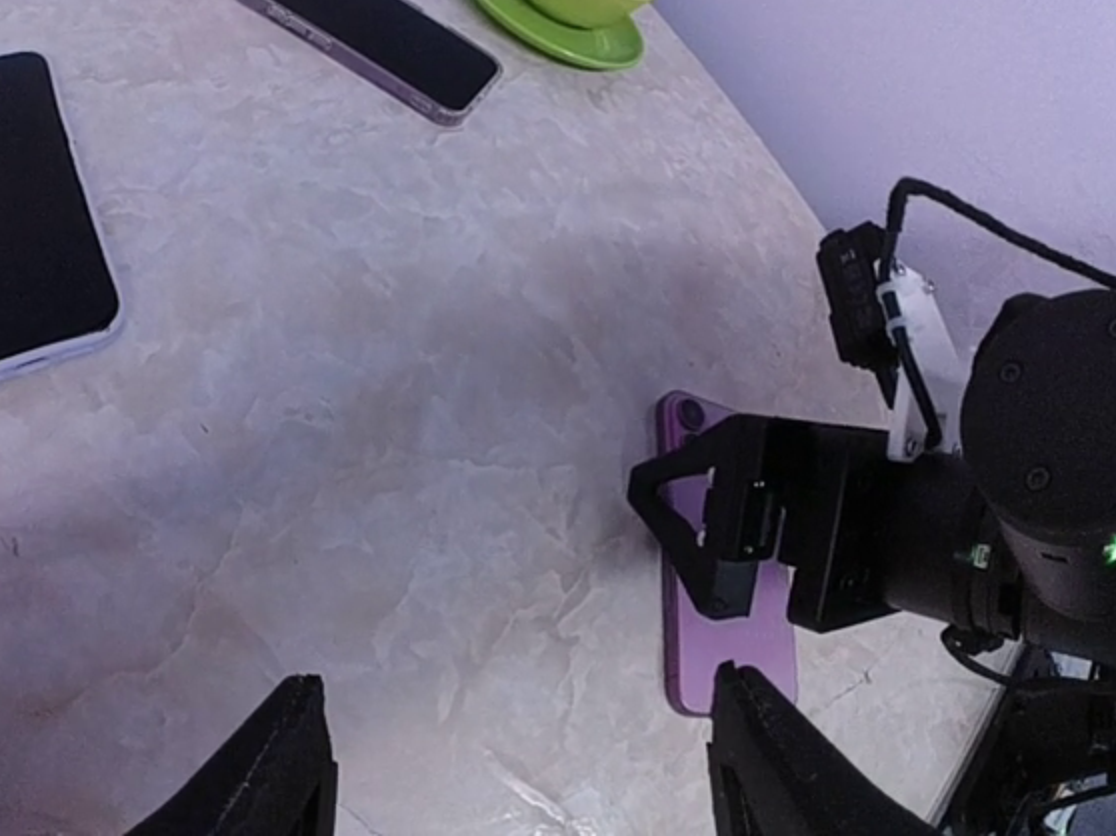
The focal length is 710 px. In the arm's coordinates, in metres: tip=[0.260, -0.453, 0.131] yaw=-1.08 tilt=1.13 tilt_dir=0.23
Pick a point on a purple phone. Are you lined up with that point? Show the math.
Purple phone: at (757, 641)
Going straight down, the gripper lands at: (319, 738)
Offset right in the image ≈ 0.179 m
Offset up in the image ≈ 0.042 m
Image right, in the arm's axes = (cos(yaw), sin(yaw)) = (cos(-1.08), sin(-1.08)) = (0.471, -0.882)
Image up, in the arm's axes = (-sin(yaw), cos(yaw)) = (0.882, 0.471)
Move = offset right · image right + offset up · image up = 0.179 · (0.471, -0.882) + 0.042 · (0.882, 0.471) = (0.121, -0.138) m
New position = tip + move = (0.260, -0.453) + (0.121, -0.138) = (0.381, -0.591) m
Length of the move = √(0.121² + (-0.138)²) = 0.184 m
Lined up (within 0.02 m)? 0.184 ≥ 0.02, so no
